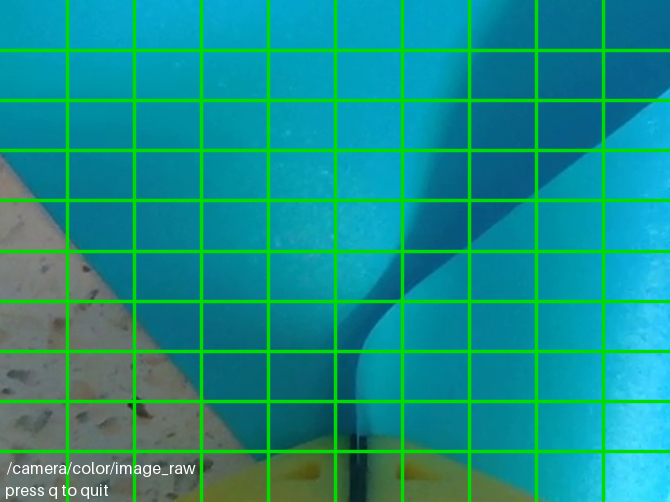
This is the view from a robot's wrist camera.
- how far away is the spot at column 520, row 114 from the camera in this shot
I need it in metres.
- 0.09 m, roughly.
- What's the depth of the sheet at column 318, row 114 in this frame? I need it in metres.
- Maybe 0.09 m.
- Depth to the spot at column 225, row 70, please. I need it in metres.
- The spot at column 225, row 70 sits about 0.08 m away.
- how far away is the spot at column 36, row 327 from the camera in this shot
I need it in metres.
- The spot at column 36, row 327 sits about 0.08 m away.
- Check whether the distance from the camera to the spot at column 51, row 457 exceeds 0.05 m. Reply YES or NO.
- YES
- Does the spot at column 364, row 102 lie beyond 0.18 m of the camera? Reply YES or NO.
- NO
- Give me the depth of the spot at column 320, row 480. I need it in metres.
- It's roughly 0.08 m from the lens.
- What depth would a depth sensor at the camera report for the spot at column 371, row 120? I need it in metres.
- Roughly 0.09 m from the viewpoint.
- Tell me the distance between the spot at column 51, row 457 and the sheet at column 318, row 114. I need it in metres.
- About 0.06 m.
